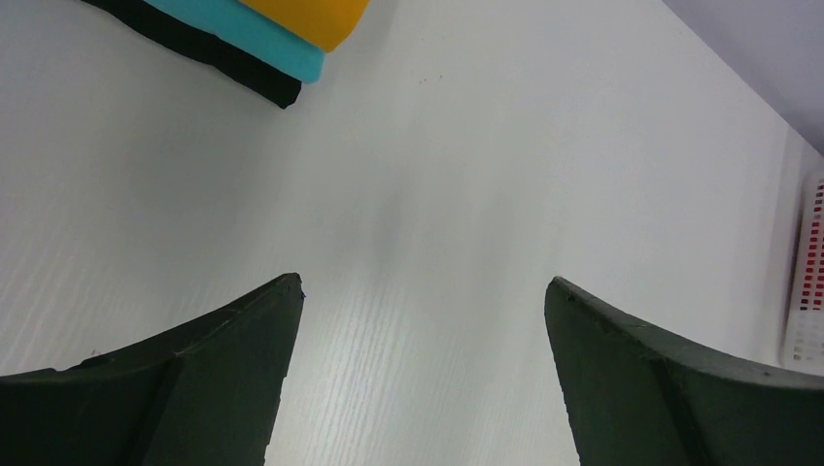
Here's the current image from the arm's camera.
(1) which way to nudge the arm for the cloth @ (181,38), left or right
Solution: Left
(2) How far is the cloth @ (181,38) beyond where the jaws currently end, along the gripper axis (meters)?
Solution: 0.134 m
